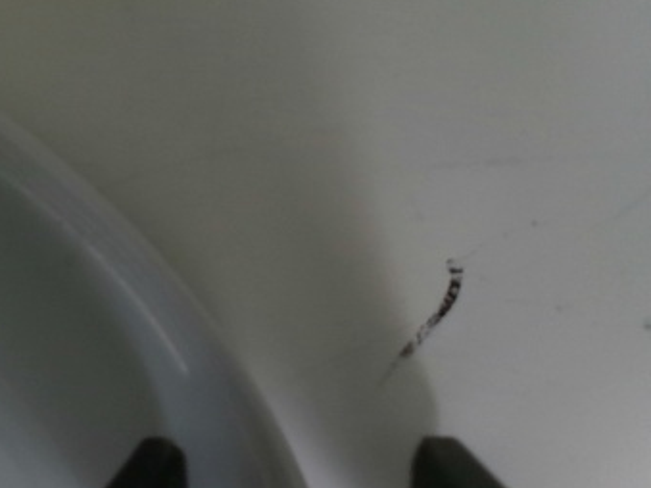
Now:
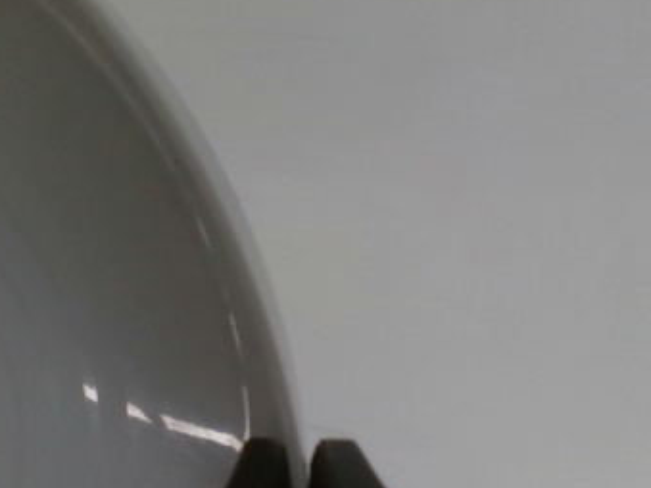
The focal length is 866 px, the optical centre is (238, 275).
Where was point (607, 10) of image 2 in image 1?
out of view
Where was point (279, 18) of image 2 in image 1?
out of view
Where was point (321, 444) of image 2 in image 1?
on the gripper
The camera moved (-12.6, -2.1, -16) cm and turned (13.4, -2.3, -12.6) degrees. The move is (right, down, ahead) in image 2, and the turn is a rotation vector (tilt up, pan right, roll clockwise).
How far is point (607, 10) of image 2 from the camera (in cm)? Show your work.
Match in image 1: out of view, so can't triangulate
Depth by eye ≈ 26.8 cm
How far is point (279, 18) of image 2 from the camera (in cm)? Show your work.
Match in image 1: out of view, so can't triangulate
Depth by eye ≈ 28.6 cm
